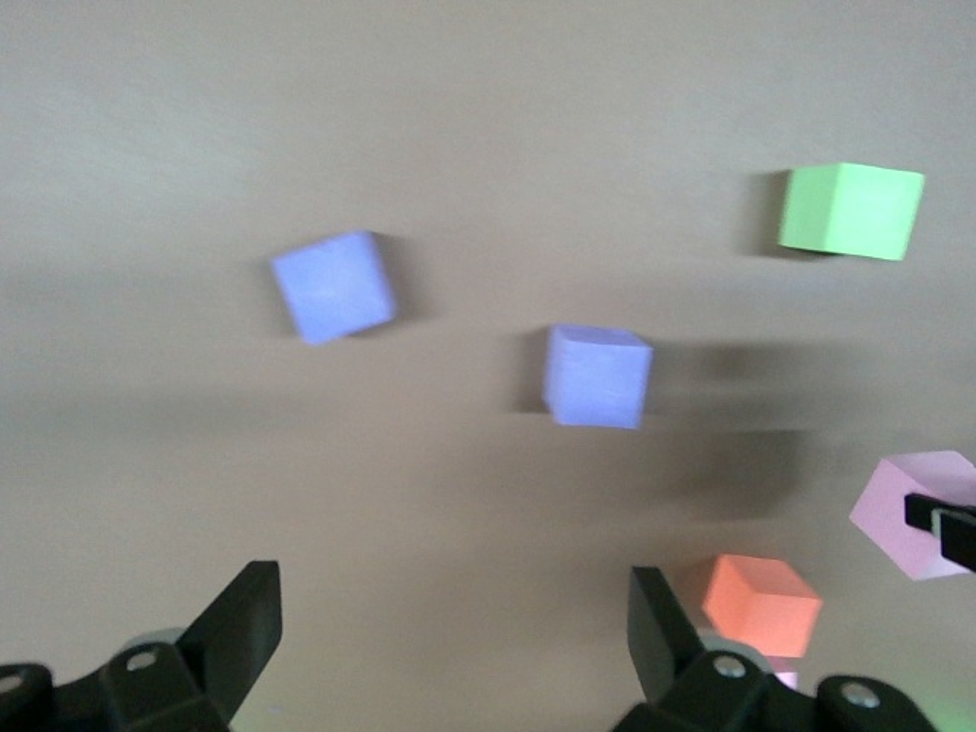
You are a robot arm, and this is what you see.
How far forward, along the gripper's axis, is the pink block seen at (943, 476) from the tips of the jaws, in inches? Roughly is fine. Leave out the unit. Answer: 9
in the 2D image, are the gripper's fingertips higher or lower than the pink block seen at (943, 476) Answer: lower
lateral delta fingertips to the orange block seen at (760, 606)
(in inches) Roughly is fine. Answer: right by 9
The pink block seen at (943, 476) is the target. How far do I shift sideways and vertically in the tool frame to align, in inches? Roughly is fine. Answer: right by 12, down by 1
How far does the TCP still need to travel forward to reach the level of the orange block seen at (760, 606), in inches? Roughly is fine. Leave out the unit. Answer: 12
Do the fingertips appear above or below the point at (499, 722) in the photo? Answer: above
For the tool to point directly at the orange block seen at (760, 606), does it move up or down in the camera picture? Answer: down
